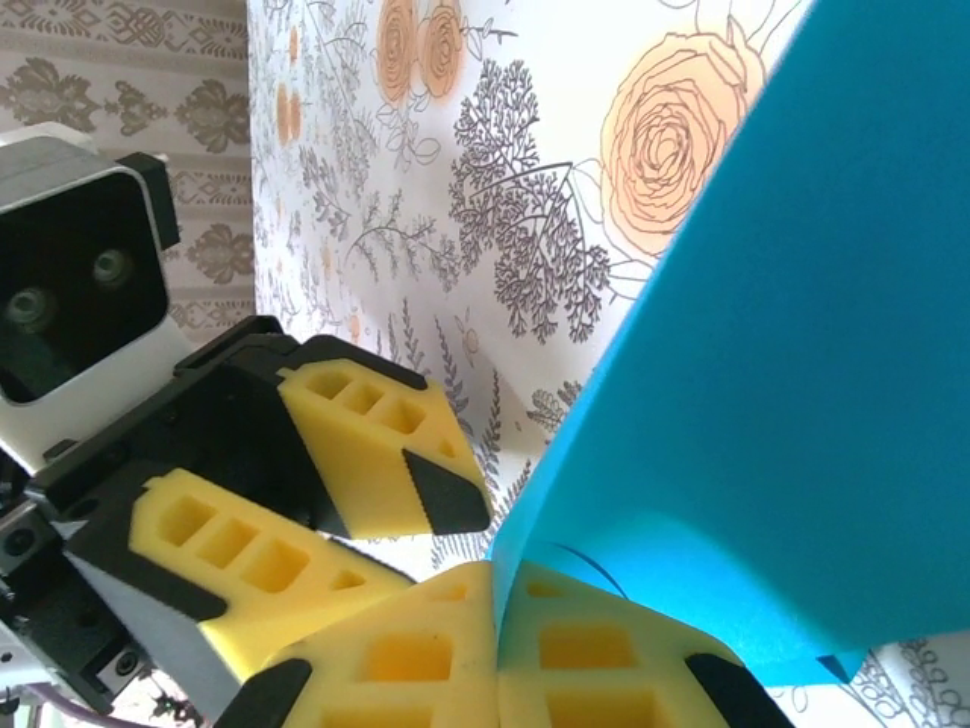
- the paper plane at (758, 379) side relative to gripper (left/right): Right
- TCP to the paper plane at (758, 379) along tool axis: 0.007 m
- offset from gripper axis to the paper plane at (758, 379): Right: 0.038 m and up: 0.033 m
